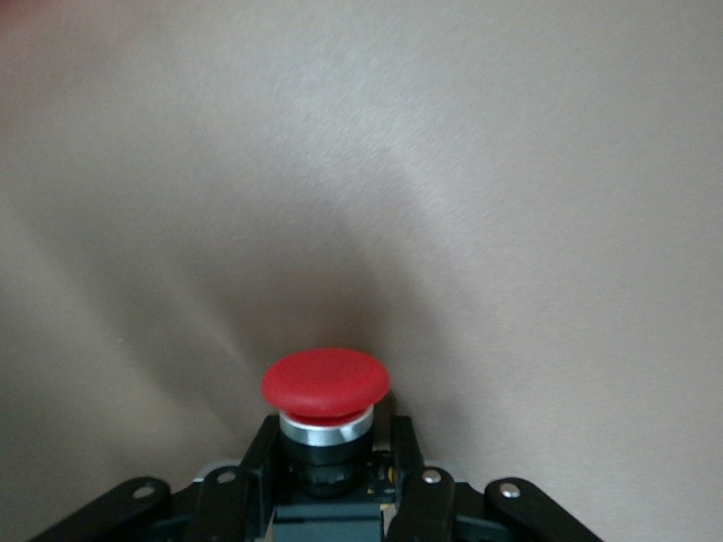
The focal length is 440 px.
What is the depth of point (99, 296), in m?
0.148
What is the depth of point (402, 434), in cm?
14.5
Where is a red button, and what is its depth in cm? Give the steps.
Pixel: (322, 386)
Edge pixels: (262, 387), (389, 387)
Apparent size = 389 - 262 = 127 px
Physical size ~ 3.8 cm
Depth = focal length * physical size / apparent size = 440 * 3.8 / 127 = 13.2 cm
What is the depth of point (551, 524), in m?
0.096
